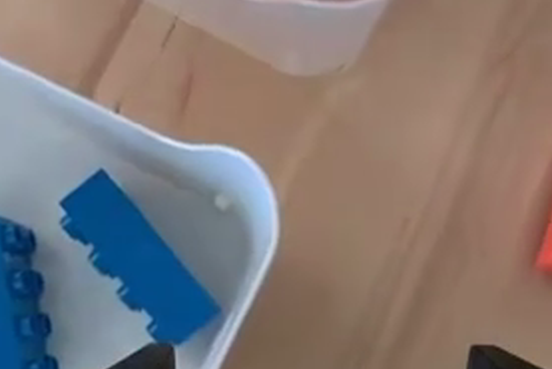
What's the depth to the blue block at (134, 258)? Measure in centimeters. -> approximately 22.1 cm
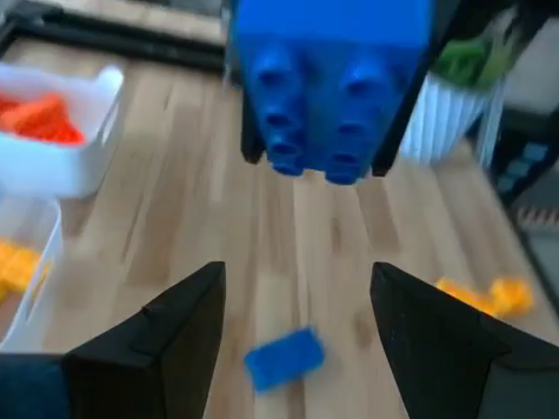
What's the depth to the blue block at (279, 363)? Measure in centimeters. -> approximately 31.7 cm
